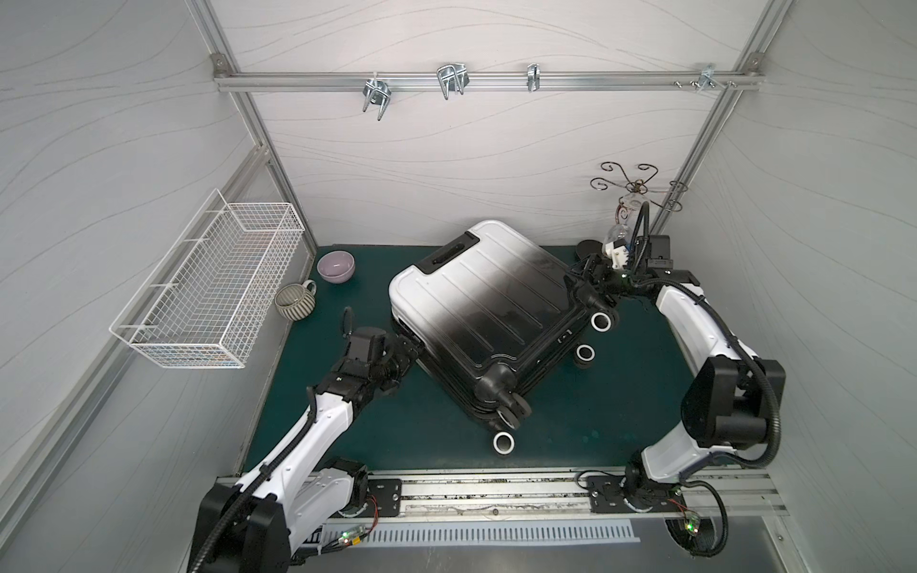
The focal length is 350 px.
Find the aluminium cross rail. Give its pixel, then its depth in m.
(223, 81), 0.784 m
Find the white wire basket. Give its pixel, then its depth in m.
(205, 302), 0.696 m
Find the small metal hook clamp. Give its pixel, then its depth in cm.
(533, 82), 79.6 cm
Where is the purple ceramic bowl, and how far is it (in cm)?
(335, 266), 114.6 cm
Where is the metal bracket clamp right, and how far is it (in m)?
(708, 77), 0.783 m
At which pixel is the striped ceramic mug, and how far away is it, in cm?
(293, 300), 106.8 cm
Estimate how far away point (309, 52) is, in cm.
79.8
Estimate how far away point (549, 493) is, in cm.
77.0
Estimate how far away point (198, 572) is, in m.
0.345
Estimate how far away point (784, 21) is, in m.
0.739
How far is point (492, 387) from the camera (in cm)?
69.6
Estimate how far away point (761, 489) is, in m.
0.790
